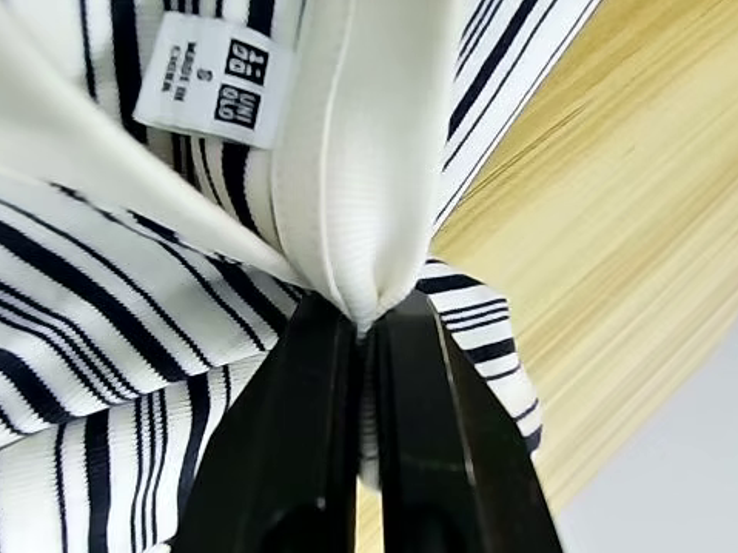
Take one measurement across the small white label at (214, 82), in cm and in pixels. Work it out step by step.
Actual span ≈ 1.9 cm
Edges: (203, 134), (227, 23)
Span in pixels = √((227 − 203)² + (134 − 23)²) = 114 px
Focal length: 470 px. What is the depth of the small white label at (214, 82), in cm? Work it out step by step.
Depth = focal length × actual span ÷ span in pixels = 470 × 1.9 ÷ 114 = 7.8 cm
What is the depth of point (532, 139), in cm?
14.9
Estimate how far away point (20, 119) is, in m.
0.065
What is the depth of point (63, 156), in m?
0.070
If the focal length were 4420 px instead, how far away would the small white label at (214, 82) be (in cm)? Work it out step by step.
Depth = focal length × actual span ÷ span in pixels = 4420 × 1.9 ÷ 114 = 73.7 cm
